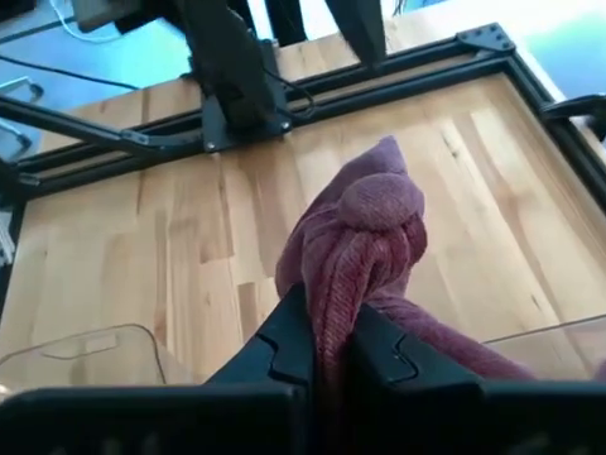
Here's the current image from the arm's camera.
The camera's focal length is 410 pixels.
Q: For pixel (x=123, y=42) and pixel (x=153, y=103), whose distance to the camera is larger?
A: Pixel (x=123, y=42).
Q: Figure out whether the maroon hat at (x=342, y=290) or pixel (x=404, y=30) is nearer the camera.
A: The maroon hat at (x=342, y=290).
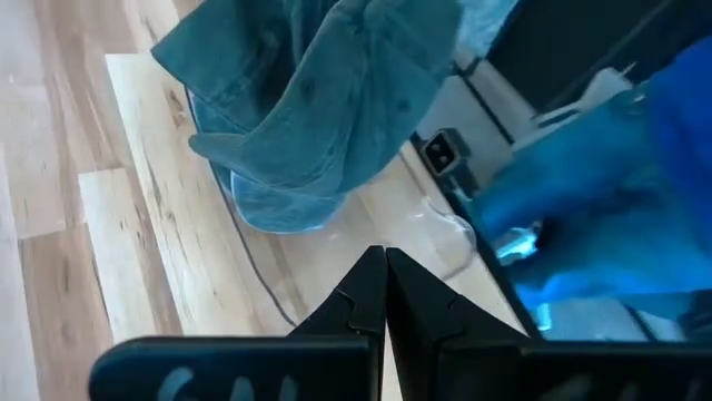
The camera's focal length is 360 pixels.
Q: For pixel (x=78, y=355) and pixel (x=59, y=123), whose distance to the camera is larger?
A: Pixel (x=59, y=123).
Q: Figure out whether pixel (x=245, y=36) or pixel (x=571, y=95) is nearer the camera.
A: Pixel (x=245, y=36).
